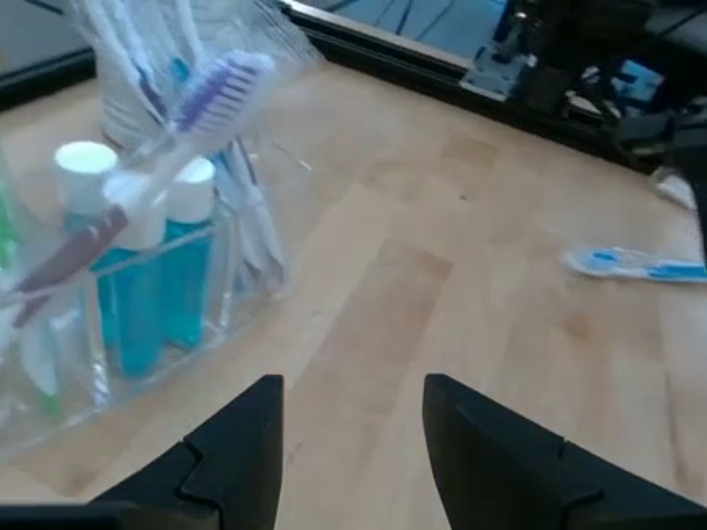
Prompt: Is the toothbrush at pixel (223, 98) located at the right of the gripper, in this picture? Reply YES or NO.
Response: NO

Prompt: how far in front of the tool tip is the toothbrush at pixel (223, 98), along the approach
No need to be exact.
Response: 2 inches

